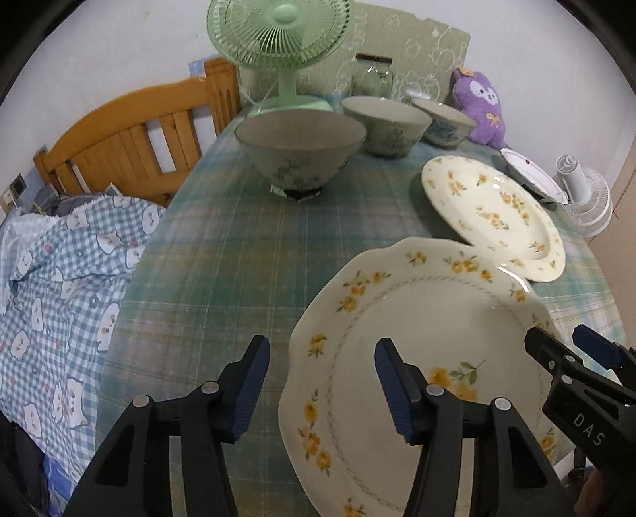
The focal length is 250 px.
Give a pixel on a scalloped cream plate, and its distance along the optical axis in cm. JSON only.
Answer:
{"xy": [421, 358], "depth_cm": 14.6}

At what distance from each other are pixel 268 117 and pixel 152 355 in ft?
0.84

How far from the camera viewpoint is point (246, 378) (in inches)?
3.26

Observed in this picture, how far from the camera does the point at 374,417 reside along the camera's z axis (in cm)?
12.3

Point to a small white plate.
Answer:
[533,179]

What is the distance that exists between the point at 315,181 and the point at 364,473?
0.22m

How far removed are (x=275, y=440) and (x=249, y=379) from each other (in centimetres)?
7.0

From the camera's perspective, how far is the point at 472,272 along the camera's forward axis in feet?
0.55

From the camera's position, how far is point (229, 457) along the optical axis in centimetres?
11.3

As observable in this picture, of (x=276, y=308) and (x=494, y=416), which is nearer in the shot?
(x=494, y=416)

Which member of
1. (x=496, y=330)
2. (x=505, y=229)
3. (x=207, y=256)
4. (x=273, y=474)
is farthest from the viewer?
(x=505, y=229)

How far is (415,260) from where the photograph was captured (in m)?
0.17

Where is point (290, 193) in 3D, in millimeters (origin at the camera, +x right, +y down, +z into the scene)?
(-31, -85, 235)

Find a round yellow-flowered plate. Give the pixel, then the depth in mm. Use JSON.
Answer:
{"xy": [493, 214], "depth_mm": 243}

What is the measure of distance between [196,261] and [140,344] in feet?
0.29

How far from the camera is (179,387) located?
0.444ft

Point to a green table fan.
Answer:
[278,35]

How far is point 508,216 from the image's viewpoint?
0.795 feet

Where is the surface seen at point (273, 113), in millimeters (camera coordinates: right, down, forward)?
(-52, -182, 224)

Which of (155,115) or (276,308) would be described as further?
(155,115)

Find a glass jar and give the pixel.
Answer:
(373, 75)

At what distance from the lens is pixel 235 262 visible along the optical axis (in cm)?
19.6
